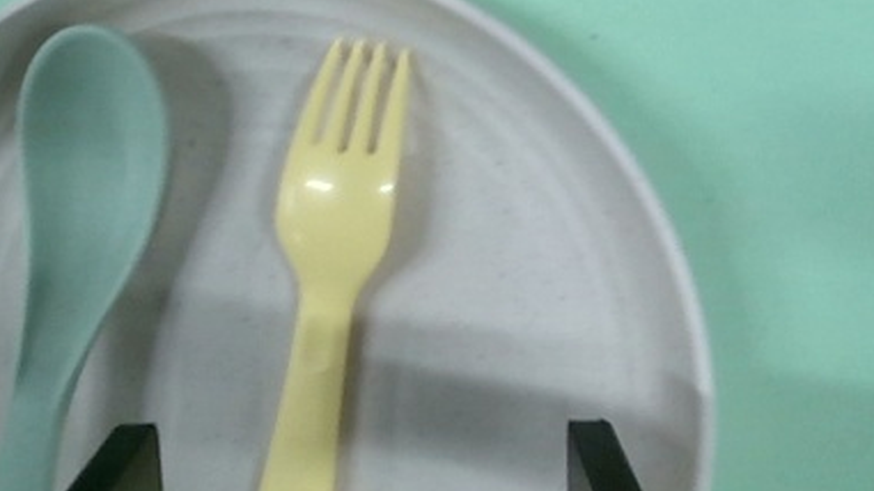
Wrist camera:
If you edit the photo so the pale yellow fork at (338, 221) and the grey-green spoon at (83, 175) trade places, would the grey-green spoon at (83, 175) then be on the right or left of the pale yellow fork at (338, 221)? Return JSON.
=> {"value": "right"}
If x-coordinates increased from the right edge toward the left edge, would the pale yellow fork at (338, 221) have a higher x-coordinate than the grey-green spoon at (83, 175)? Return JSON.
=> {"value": "no"}
